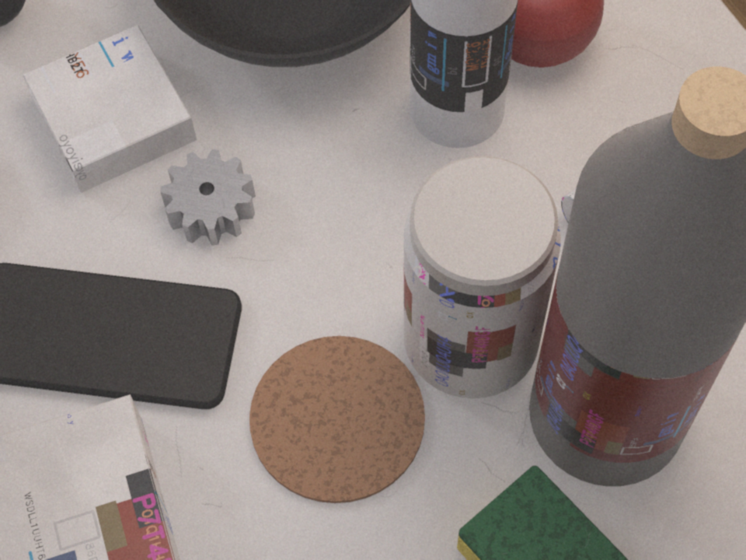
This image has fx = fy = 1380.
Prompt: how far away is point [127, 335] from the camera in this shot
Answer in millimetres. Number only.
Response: 795

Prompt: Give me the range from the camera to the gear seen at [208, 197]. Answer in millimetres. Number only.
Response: 821

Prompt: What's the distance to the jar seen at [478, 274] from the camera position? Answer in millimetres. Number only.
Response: 655

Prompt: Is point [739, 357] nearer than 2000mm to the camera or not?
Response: Yes.

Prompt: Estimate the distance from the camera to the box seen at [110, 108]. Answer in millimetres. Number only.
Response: 842

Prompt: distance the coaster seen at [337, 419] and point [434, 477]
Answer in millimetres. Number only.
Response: 63

